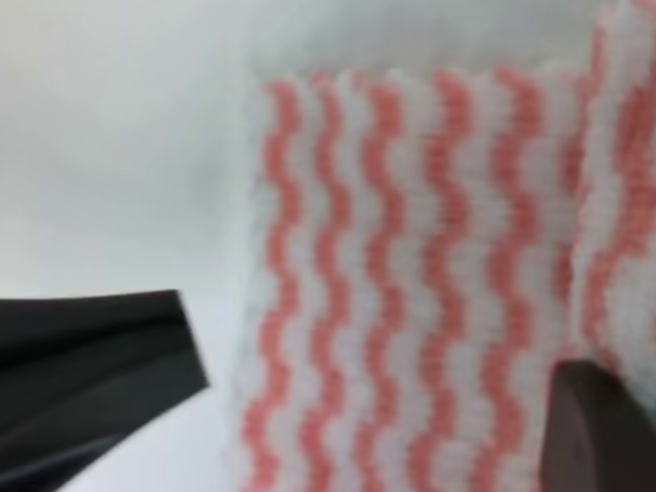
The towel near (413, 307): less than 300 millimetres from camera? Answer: yes
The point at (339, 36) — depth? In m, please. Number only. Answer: 0.198
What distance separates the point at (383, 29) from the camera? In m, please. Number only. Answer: 0.193
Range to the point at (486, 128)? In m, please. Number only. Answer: 0.181
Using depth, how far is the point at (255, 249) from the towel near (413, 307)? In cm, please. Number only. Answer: 4.5
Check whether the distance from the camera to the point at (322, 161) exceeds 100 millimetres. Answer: yes
